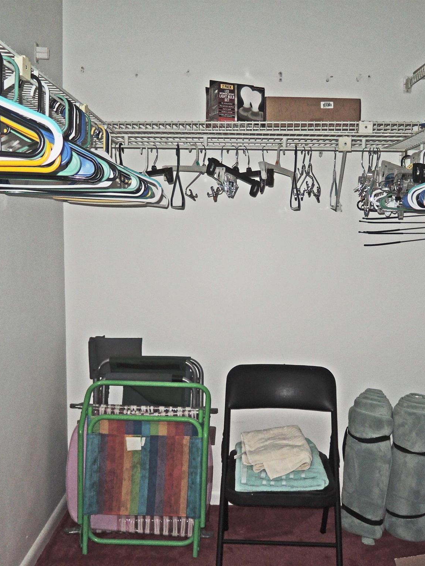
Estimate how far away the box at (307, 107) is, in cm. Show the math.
Endpoints: (266, 108), (361, 109)
Actual size: about 39.0 cm
Size in the image = sqrt((361 - 266)^2 + (109 - 108)^2) = 95 px
Focal length: about 520 px
Depth = focal length * actual size / size in the image = 520 * 39.0 / 95 = 213.5 cm
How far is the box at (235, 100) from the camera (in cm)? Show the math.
Endpoints: (206, 100), (265, 100)
Actual size: about 23.2 cm
Size in the image = 265 - 206 = 59 px
Depth = focal length * actual size / size in the image = 520 * 23.2 / 59 = 204.5 cm
